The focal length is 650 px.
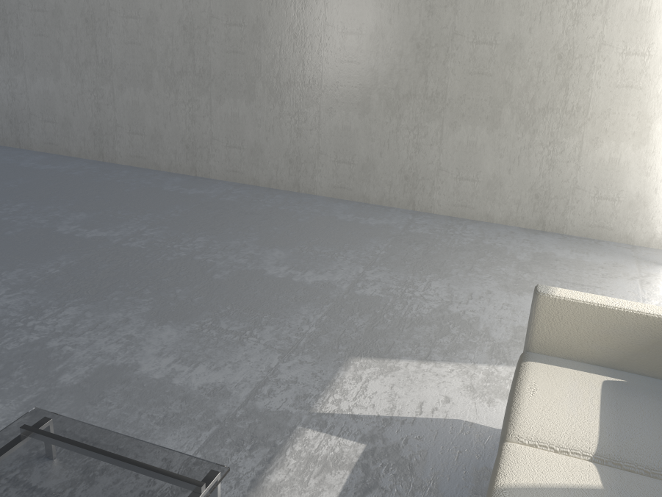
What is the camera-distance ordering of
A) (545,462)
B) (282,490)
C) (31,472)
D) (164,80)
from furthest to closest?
(164,80) → (282,490) → (31,472) → (545,462)

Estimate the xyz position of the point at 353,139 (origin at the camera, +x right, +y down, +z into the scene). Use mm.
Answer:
(182, -870, 5178)

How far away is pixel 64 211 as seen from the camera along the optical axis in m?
4.70

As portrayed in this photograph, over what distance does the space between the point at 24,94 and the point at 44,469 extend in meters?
5.26

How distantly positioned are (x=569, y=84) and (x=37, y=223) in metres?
3.76

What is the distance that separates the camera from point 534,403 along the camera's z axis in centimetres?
200

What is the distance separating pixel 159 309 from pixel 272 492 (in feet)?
4.76

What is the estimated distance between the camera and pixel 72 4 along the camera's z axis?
5.73m

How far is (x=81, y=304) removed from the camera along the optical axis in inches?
131

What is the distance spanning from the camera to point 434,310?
11.4 feet

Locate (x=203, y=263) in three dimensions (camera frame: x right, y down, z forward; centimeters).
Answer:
(-77, 9, 391)

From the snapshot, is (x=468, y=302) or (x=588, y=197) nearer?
(x=468, y=302)

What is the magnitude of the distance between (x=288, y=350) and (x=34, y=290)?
146 centimetres

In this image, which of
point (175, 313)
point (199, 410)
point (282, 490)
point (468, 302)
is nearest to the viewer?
point (282, 490)

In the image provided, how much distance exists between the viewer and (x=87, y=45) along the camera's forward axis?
5.81 meters

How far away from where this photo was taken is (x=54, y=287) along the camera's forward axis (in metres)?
3.49

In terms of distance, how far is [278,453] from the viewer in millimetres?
2309

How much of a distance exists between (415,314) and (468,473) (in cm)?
124

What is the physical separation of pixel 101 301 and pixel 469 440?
6.49ft

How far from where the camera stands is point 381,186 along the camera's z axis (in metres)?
5.22

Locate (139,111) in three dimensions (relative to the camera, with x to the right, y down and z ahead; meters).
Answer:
(-1.71, -1.22, 5.82)

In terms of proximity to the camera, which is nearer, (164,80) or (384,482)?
(384,482)

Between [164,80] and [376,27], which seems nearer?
[376,27]
